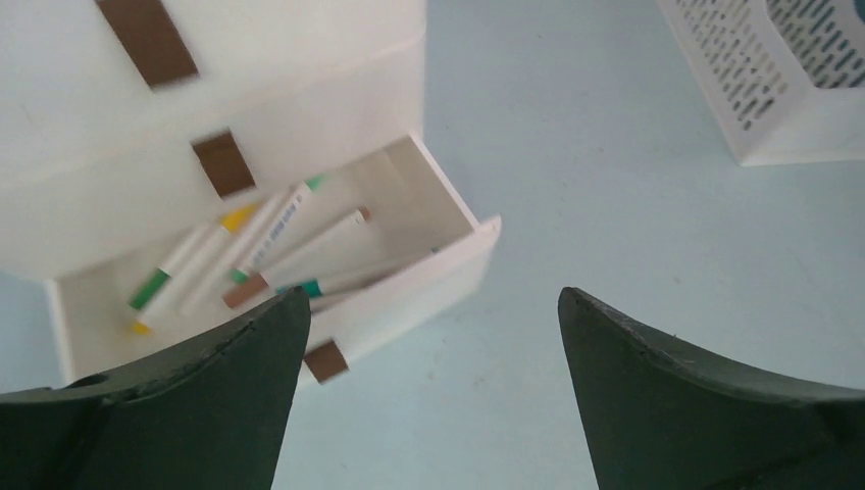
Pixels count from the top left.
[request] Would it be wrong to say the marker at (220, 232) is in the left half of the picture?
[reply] No.
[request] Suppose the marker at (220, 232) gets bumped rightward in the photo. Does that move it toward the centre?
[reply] Yes.
